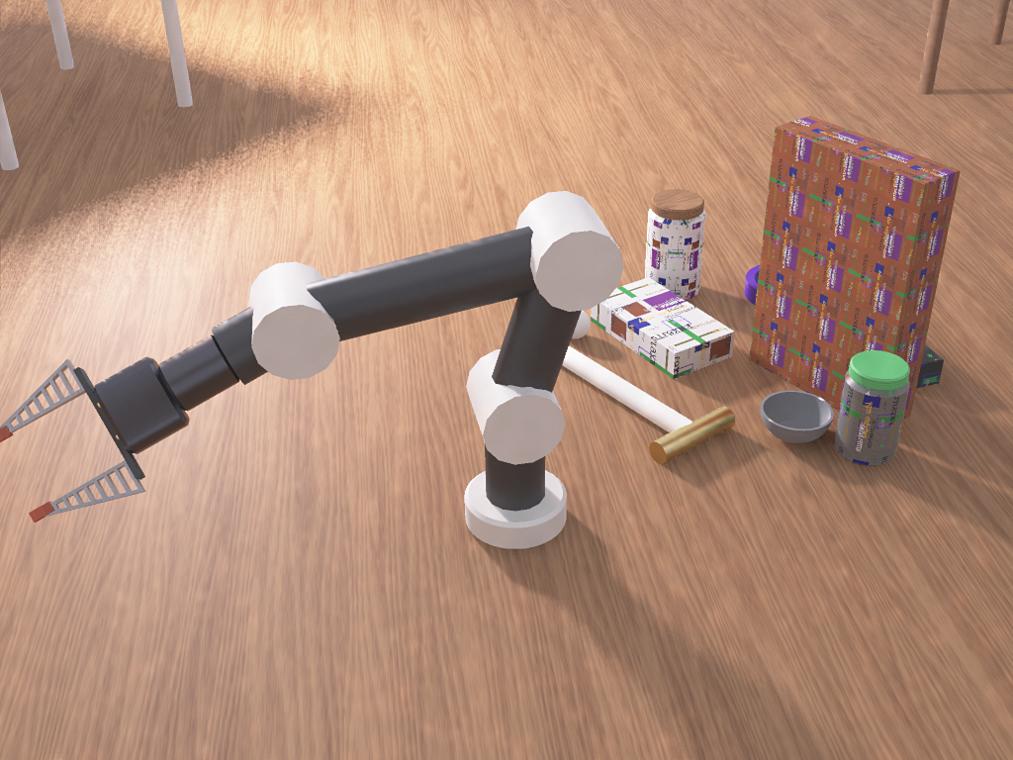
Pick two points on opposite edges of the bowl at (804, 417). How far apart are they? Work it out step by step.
Actual size ≈ 7.8 cm
Edge pixels: (762, 417), (832, 417)
Size in the image = 832 - 762 = 70 px
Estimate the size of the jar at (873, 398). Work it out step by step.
Actual size ≈ 12.5 cm
Edge pixels: (861, 464), (883, 351)
Size in the image = √((883 - 861)² + (464 - 351)²) = 115 px
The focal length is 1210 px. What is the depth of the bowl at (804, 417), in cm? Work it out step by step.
Depth = focal length × actual size / size in the image = 1210 × 7.8 / 70 = 134.8 cm
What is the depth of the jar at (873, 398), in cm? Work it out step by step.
Depth = focal length × actual size / size in the image = 1210 × 12.5 / 115 = 131.5 cm
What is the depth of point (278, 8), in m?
2.876
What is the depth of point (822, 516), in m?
1.256
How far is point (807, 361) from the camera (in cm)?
143.2
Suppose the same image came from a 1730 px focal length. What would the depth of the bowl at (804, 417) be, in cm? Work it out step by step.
Depth = focal length × actual size / size in the image = 1730 × 7.8 / 70 = 192.8 cm
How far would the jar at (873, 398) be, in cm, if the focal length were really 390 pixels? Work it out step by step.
Depth = focal length × actual size / size in the image = 390 × 12.5 / 115 = 42.4 cm
